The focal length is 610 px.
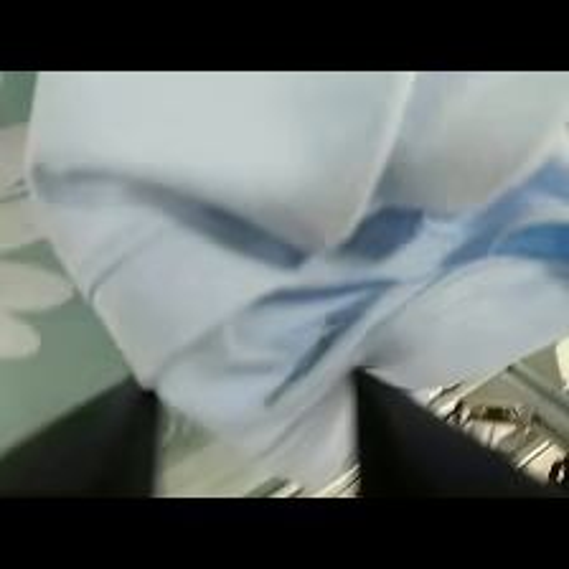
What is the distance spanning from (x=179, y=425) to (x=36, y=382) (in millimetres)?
64

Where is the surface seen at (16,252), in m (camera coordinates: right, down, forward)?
(-0.071, -0.012, 0.174)

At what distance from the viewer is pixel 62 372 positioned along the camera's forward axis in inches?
7.90

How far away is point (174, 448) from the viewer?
245mm

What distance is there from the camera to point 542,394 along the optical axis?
0.328 metres

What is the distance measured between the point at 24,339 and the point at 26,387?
0.060ft

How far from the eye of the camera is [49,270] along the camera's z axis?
0.182m

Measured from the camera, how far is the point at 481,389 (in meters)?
0.337

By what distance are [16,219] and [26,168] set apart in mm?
16

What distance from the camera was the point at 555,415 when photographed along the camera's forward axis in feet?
1.055

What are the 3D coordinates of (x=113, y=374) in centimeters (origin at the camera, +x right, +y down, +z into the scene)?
(-5.3, 2.8, 21.3)

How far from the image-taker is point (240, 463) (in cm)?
27.4

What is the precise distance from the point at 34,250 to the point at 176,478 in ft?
0.406

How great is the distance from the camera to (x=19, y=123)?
0.155m

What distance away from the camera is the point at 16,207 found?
0.167m

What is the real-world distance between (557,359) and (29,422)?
279 millimetres

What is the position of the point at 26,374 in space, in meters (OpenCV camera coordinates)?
(-0.076, 0.025, 0.193)
